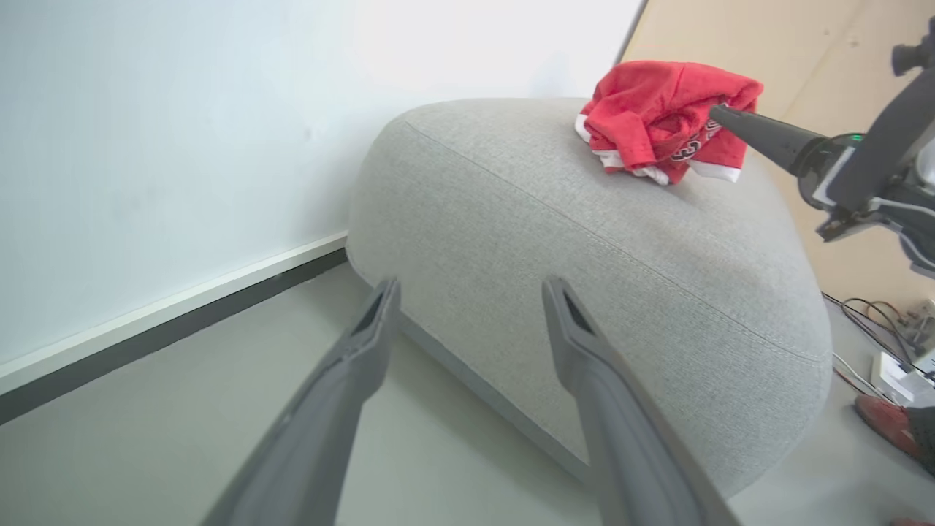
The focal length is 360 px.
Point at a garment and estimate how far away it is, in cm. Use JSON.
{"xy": [644, 125], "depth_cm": 34.7}
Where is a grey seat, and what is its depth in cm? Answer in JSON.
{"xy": [491, 209], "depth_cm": 35.4}
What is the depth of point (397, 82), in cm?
51.7
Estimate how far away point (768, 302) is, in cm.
30.2
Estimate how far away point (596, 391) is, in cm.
7.7
